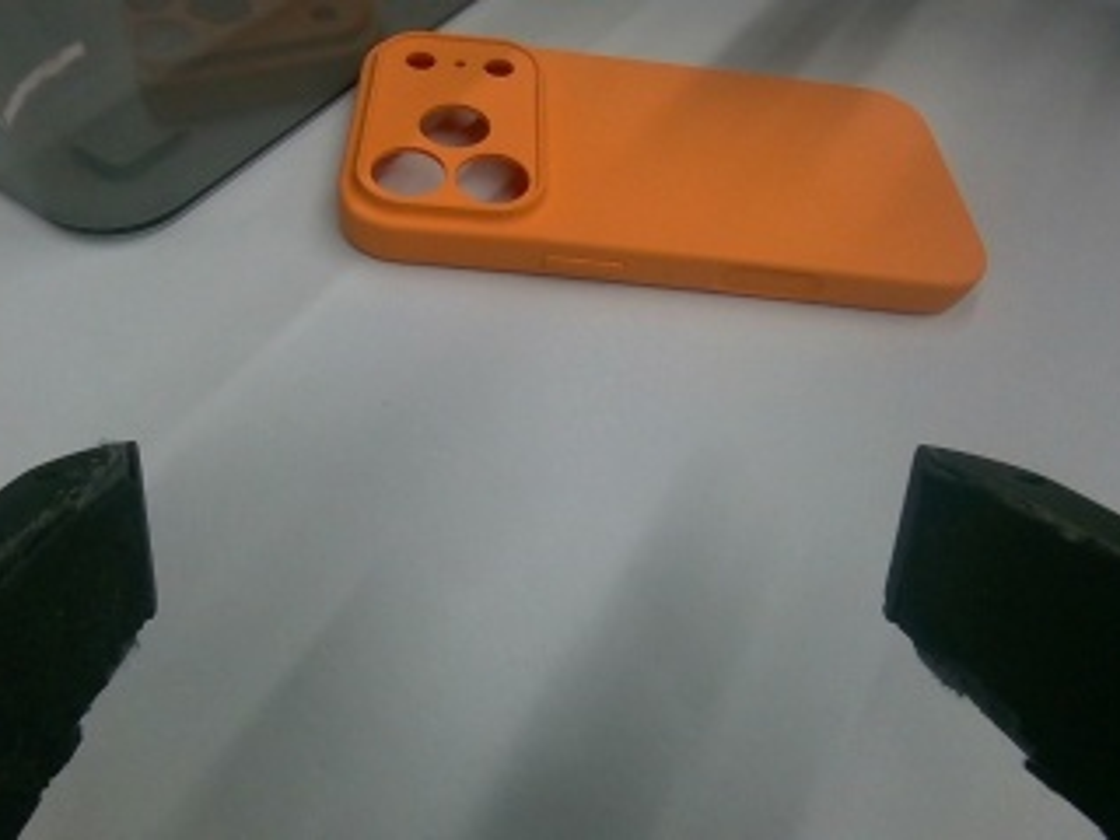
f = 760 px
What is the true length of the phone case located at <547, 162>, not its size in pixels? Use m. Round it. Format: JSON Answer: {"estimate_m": 0.15}
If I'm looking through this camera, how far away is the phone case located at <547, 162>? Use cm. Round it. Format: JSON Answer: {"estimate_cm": 18}
